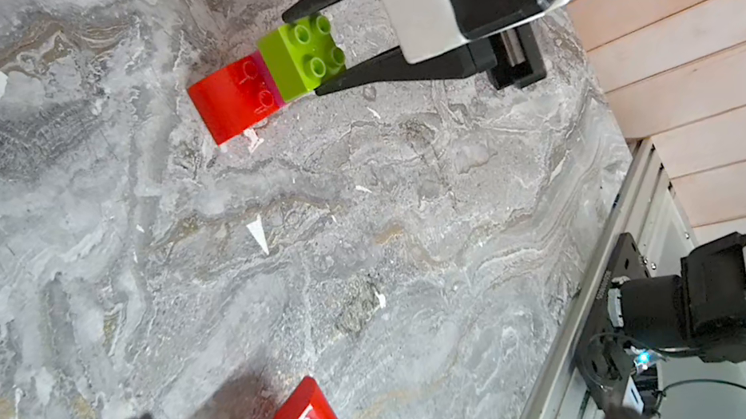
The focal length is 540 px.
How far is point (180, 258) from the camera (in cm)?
24.8
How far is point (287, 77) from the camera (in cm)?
25.5
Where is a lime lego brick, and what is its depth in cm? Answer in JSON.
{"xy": [300, 50], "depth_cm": 25.5}
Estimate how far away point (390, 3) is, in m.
0.19
